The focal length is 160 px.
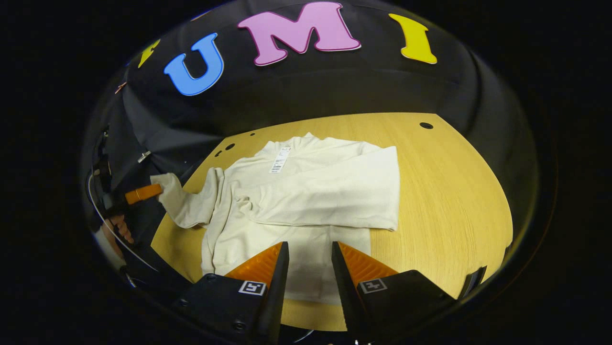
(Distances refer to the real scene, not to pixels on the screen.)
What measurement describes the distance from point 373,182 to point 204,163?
75.1 centimetres

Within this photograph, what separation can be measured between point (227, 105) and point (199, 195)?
1.479 ft

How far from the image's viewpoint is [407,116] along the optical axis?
1.596 feet

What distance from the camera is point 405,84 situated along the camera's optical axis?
39.3cm

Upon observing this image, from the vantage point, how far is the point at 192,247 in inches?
11.39

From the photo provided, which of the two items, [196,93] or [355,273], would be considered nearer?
[355,273]

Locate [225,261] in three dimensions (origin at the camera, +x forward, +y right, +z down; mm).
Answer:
(224, -157, 188)

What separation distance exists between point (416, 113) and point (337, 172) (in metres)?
0.536

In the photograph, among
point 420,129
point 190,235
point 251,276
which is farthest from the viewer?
point 420,129

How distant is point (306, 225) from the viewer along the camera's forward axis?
0.880ft

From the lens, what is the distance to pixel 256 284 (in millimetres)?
65

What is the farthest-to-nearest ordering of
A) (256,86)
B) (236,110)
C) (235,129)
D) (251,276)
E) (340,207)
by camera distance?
1. (235,129)
2. (236,110)
3. (256,86)
4. (340,207)
5. (251,276)

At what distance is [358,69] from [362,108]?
195 mm

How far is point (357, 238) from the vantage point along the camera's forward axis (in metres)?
0.217

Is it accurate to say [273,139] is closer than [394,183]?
No

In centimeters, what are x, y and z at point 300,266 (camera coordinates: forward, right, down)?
(20.6, -1.0, 16.3)

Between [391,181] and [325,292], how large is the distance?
0.255 m

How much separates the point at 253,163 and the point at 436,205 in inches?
20.50

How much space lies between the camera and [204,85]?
1.367 ft

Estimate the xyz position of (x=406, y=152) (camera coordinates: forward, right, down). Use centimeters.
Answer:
(34.4, 26.8, -7.4)

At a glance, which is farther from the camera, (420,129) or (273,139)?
(273,139)

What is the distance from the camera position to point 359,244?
0.209 m

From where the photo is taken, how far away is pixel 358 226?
0.227 metres
